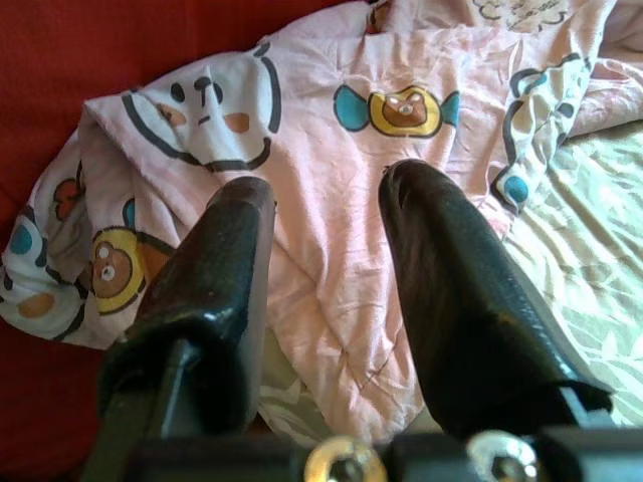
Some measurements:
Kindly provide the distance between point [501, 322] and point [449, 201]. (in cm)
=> 2.4 cm.
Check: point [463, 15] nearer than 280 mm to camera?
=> Nope.
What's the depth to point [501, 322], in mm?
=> 72 mm.
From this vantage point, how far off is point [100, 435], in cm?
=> 6.1 cm.
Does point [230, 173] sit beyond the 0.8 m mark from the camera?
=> Nope.
